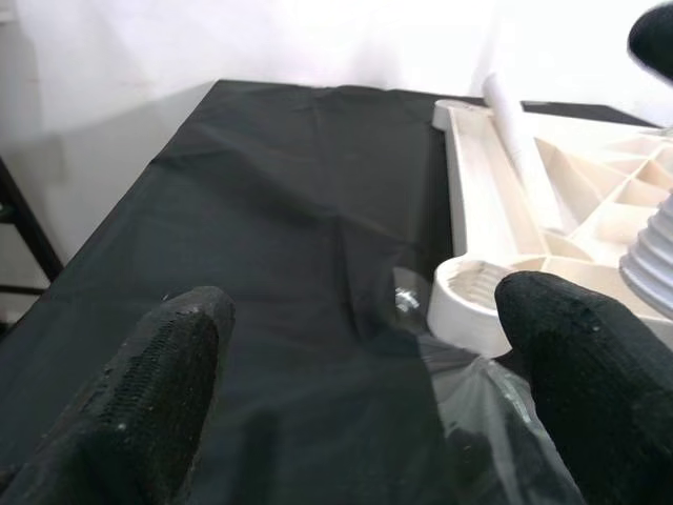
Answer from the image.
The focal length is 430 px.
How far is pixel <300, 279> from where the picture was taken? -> 29.1 centimeters
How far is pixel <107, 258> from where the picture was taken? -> 29.6 centimeters
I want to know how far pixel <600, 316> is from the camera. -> 7.3 centimeters
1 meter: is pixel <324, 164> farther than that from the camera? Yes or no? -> no
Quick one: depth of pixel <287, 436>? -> 19.5 centimeters
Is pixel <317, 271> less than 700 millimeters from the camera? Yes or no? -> yes
